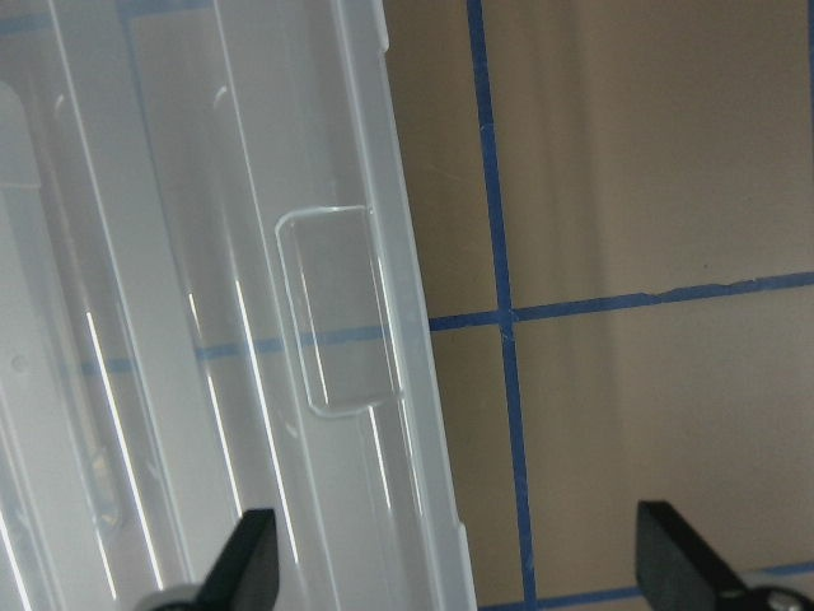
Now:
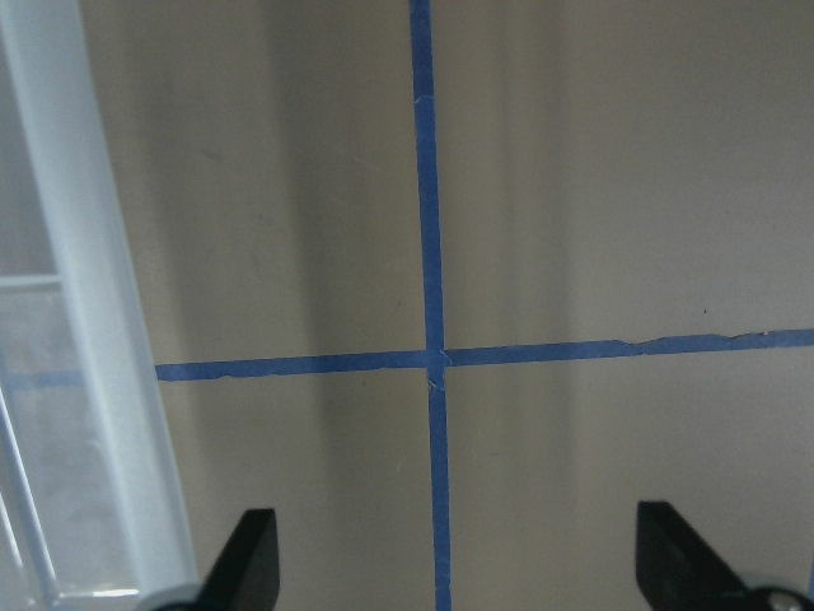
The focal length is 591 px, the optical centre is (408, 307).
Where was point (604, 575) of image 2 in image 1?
[650, 487]
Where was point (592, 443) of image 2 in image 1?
[630, 376]
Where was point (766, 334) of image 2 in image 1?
[754, 280]
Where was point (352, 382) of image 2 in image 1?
[444, 339]
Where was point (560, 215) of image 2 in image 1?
[590, 202]
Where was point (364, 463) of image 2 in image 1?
[456, 403]
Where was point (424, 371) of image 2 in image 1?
[497, 326]
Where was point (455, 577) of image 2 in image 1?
[532, 495]
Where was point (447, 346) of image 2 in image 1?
[513, 306]
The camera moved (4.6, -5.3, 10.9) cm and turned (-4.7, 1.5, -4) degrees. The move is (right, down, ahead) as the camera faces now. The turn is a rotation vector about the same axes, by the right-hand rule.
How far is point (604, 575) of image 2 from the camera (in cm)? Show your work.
Same point in image 1: (650, 487)
Lens distortion: small
Without the rotation = (650, 487) rotated by (4.7, -1.5, 4) degrees = (616, 449)
Disparity in y = 449 − 575 = -126 px
Pixels from centre = 449 − 307 = 142 px
Depth = (focal length × move down − pixels from centre × move ahead) ÷ disparity = (591 × (-5.3) − 142 × 10.9) ÷ (-126) = (-3132.3 − 1547.8) ÷ (-126) = -4680.1 ÷ (-126) = 37.1 cm
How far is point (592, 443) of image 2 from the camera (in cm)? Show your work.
Same point in image 1: (630, 376)
Lens distortion: small
Without the rotation = (630, 376) rotated by (4.7, -1.5, 4) degrees = (607, 341)
Disparity in y = 341 − 443 = -102 px
Pixels from centre = 341 − 307 = 34 px
Depth = (focal length × move down − pixels from centre × move ahead) ÷ disparity = (591 × (-5.3) − 34 × 10.9) ÷ (-102) = (-3132.3 − 370.6) ÷ (-102) = -3502.9 ÷ (-102) = 34.3 cm
